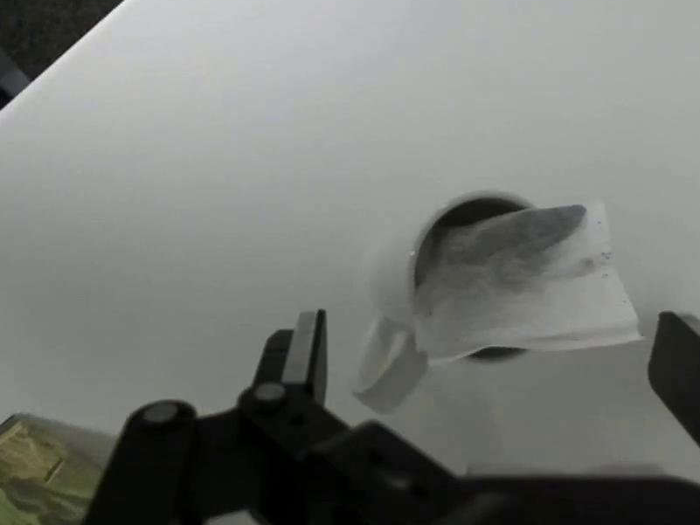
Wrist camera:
Operator: Of the two, the spot at pixel (356, 343) and the tea bag seen at (526, 286), which is closest to the camera? Tell me briefly.
Robot: Should be the tea bag seen at (526, 286).
Operator: How far off is the tea bag seen at (526, 286) from the spot at pixel (488, 66)? Tell me briefly.
Robot: 18.0 centimetres
Operator: Along the viewing direction, how far away is the spot at pixel (301, 152)? Tell me briefly.
Robot: Maybe 33.8 centimetres.
Operator: So how far away from us is the spot at pixel (147, 54) in this picture? Tell me briefly.
Robot: Somewhere near 32.2 centimetres.
Operator: What depth does the camera see the spot at pixel (174, 11) at? Tell me briefly.
Robot: Roughly 32.5 centimetres.
Operator: Which of the two, the spot at pixel (298, 409) or the spot at pixel (488, 66), is further from the camera? Tell me briefly.
Robot: I think the spot at pixel (488, 66).
